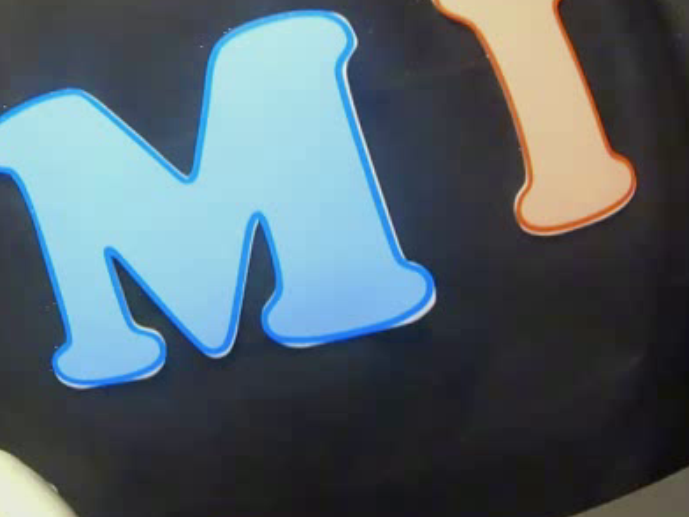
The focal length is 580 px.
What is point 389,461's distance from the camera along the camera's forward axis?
1.780 ft

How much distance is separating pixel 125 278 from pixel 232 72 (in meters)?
0.22

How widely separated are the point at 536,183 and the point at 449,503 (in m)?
0.36

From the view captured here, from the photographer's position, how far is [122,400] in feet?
1.59

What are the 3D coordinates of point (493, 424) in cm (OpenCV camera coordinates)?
(16.5, 17.7, 55.4)

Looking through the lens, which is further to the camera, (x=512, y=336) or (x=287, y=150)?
(x=512, y=336)

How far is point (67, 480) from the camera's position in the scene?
48.8cm

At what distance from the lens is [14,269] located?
450mm

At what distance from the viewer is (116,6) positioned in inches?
16.98

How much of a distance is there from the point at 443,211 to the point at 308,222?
4.83 inches

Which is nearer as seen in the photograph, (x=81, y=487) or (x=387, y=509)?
(x=81, y=487)

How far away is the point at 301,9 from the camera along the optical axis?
18.08 inches

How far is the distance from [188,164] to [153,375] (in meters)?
0.22

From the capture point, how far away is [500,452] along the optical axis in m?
0.56

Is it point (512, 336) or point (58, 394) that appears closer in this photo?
point (58, 394)

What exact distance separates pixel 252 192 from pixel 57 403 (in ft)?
0.95

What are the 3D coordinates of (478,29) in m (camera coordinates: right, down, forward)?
(0.148, -0.229, 0.487)

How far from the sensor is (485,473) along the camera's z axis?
567mm

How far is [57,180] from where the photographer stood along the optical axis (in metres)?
0.44

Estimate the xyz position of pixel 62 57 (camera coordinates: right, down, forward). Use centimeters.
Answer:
(-22.4, -20.7, 42.9)

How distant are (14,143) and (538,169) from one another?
475 mm
